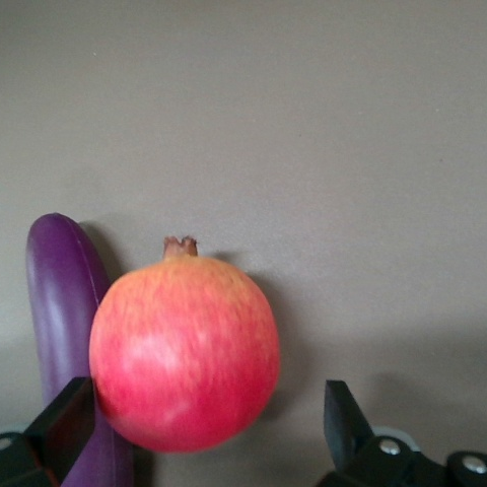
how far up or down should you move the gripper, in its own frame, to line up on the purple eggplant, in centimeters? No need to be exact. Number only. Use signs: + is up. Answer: +4
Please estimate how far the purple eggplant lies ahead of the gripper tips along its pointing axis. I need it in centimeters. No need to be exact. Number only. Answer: 3
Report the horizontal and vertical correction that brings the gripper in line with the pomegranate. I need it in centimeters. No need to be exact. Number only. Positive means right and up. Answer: -1, +3
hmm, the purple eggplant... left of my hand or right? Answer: left
